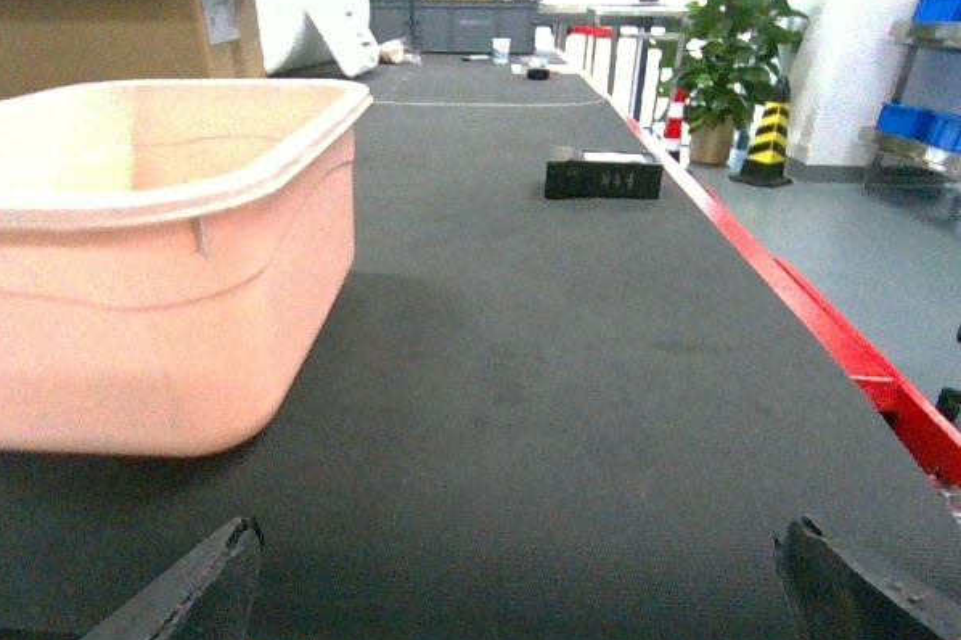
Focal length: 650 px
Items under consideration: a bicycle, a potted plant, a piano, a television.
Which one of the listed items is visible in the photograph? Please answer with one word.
Plant
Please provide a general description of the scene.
The photograph looks along a long, dark work surface with a red edge, on which a large plastic tub stands at the left and a small black object lies farther away. Further items are gathered towards the far end of the surface. On the right, a grey floor leads to a leafy plant, striped cones and shelves holding blue containers.
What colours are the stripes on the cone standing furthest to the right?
Yellow and black
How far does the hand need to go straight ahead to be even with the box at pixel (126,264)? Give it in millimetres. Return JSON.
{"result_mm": 165}
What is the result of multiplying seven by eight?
Fifty-six
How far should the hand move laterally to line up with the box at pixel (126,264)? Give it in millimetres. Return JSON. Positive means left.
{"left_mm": 142}
